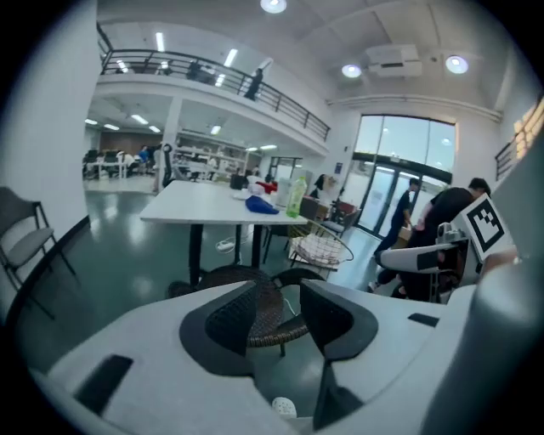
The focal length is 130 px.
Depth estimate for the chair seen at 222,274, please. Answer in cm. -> 62.0
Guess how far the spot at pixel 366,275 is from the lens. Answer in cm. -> 156.8
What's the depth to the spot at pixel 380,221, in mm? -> 3664
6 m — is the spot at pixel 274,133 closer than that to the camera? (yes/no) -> Yes
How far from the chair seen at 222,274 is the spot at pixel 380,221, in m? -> 4.883
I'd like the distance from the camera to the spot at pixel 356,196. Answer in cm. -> 419.8
